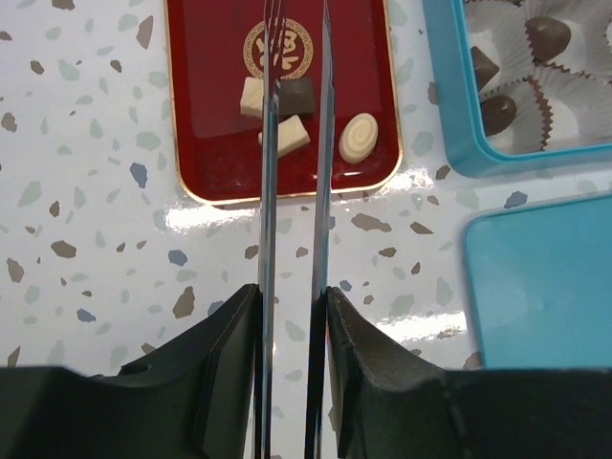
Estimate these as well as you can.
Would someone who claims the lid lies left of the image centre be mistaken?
yes
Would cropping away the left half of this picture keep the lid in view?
yes
